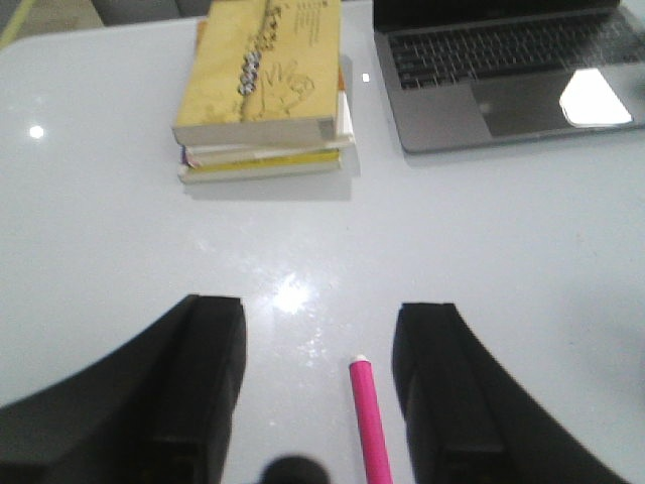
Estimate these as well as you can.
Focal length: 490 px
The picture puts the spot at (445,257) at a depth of 0.40 m.
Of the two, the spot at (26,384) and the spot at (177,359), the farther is the spot at (26,384).
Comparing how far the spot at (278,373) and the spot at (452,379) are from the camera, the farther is the spot at (278,373).
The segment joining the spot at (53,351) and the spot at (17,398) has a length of 0.04 m.
